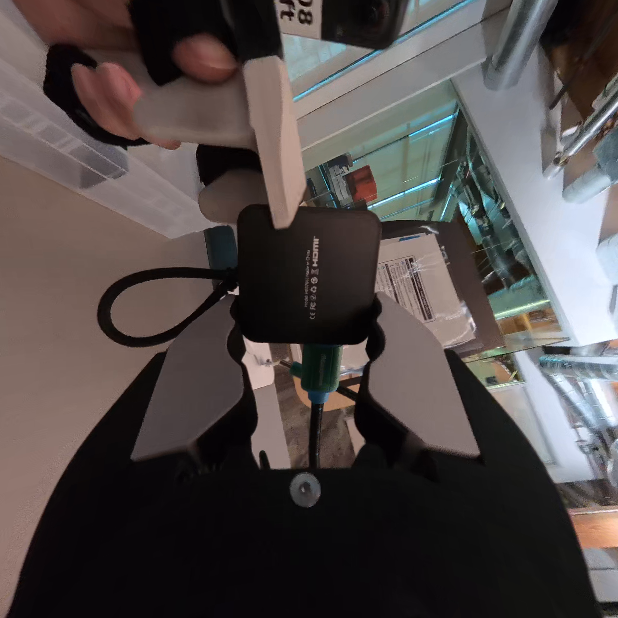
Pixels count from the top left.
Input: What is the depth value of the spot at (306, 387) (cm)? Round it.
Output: It's 13 cm away.
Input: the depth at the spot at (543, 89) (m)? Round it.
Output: Close to 2.46 m.
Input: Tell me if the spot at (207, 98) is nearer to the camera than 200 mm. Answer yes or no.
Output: yes
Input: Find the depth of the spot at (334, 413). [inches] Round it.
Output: It's 138 in away.
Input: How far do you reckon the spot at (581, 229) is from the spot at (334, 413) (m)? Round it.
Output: The distance is about 3.17 m.
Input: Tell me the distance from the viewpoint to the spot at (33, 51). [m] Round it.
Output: Somewhere near 0.30 m.
